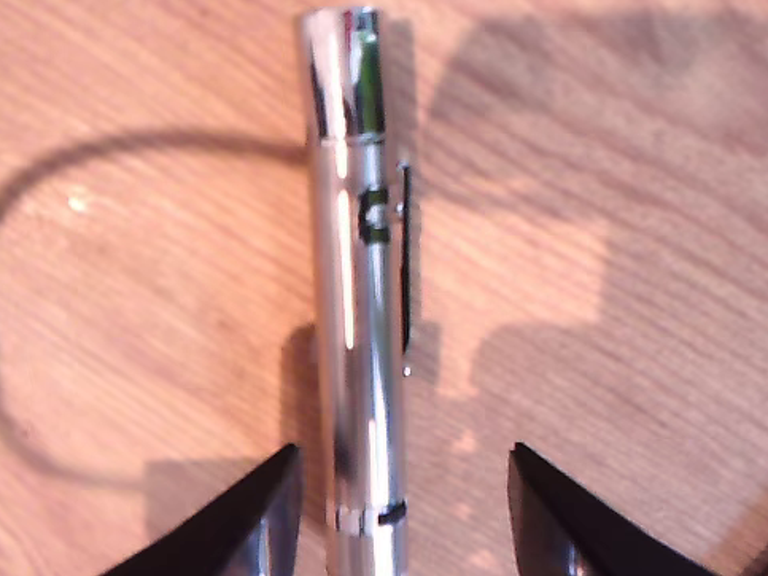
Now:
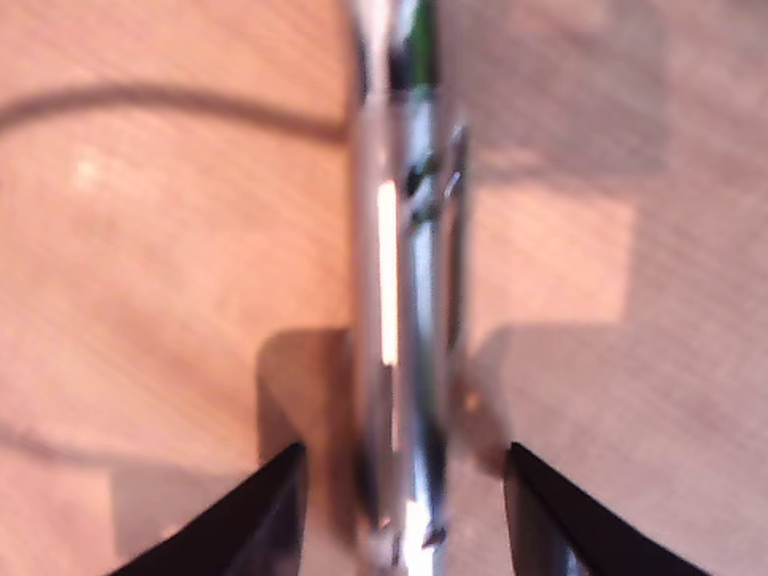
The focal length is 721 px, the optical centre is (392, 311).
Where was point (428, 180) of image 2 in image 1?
[376, 210]
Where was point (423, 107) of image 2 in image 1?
[370, 150]
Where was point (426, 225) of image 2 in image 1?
[377, 247]
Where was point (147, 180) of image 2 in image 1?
[135, 213]
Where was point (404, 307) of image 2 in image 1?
[358, 317]
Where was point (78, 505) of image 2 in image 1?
[73, 502]
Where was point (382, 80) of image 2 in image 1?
[335, 127]
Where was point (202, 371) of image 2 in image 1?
[184, 379]
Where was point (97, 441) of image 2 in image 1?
[91, 444]
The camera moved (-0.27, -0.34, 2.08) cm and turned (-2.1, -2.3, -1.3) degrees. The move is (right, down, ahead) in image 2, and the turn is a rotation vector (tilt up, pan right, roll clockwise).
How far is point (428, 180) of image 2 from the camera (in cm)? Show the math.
Match in image 1: (376, 210)
Lens distortion: small
Corrected for the turn = (376, 210) rotated by (2.1, 2.3, 1.3) degrees = (408, 183)
Shift in x = 408 − 428 = -20 px
Pixels from centre = 408 − 392 = 16 px
Depth = (focal length × move right − pixels from centre × move ahead) ÷ shift = (721 × (-0.27) − 16 × 2.08) ÷ (-20) = (-194.67 − 33.28) ÷ (-20) = -227.95 ÷ (-20) = 11.4 cm
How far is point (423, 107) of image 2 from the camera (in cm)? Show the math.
Match in image 1: (370, 150)
Lens distortion: small
Corrected for the turn = (370, 150) rotated by (2.1, 2.3, 1.3) degrees = (403, 122)
Shift in x = 403 − 423 = -20 px
Pixels from centre = 403 − 392 = 11 px
Depth = (focal length × move right − pixels from centre × move ahead) ÷ shift = (721 × (-0.27) − 11 × 2.08) ÷ (-20) = (-194.67 − 22.88) ÷ (-20) = -217.55 ÷ (-20) = 10.9 cm
